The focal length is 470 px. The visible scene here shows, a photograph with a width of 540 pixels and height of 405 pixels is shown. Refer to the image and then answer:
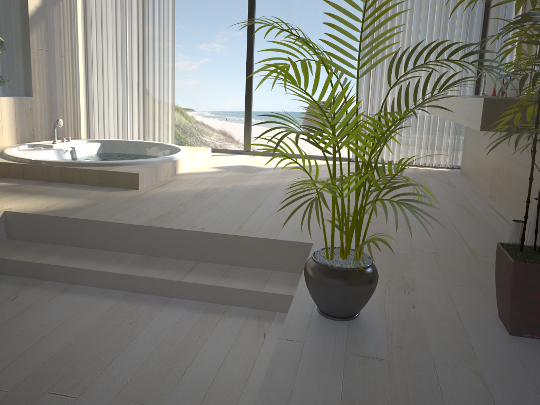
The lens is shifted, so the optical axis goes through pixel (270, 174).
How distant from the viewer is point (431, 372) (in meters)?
1.33

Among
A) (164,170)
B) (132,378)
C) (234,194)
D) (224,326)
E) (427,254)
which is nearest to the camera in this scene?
(132,378)

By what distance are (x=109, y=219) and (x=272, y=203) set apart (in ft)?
3.53

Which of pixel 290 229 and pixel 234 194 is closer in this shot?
pixel 290 229

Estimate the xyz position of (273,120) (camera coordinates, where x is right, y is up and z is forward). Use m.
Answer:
(0.11, 1.81, 15.61)

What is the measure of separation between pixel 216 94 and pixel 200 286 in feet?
44.1

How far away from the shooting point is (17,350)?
5.94ft

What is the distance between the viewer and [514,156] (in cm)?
317

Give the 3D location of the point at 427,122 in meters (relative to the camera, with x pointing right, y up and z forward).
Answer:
(1.67, 0.55, 4.95)

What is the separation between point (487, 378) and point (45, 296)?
6.43ft

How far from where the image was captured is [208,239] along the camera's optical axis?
2.52 metres

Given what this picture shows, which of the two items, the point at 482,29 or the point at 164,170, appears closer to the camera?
the point at 164,170

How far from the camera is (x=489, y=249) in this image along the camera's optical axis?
2437 millimetres

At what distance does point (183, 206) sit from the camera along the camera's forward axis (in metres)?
3.02

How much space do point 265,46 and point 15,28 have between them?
11.2 m

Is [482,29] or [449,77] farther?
[482,29]

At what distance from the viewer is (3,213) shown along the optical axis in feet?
9.03

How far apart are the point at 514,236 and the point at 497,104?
71 cm

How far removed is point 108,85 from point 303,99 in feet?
34.1

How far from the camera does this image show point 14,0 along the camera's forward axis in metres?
4.59

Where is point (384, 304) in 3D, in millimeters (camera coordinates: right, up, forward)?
(429, -486, 1745)

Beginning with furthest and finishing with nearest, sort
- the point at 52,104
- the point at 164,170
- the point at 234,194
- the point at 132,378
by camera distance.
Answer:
the point at 52,104, the point at 164,170, the point at 234,194, the point at 132,378

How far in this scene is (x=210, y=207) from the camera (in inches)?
120
